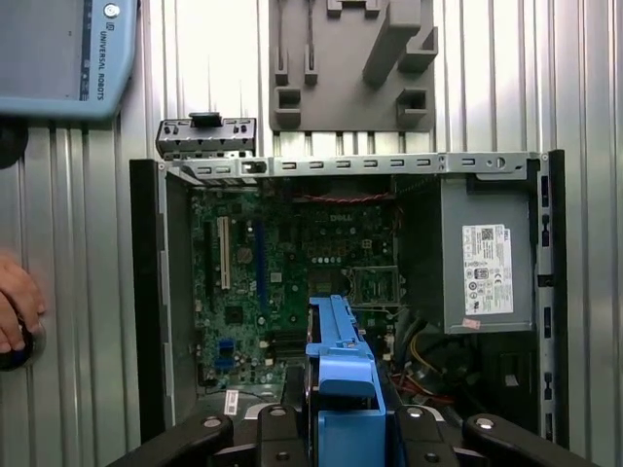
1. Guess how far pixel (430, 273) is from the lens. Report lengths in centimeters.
36.5 cm
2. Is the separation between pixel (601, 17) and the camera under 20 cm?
no
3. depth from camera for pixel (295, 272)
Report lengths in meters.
0.467 m
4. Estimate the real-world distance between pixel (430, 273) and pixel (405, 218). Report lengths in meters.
0.098 m
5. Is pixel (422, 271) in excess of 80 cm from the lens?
no
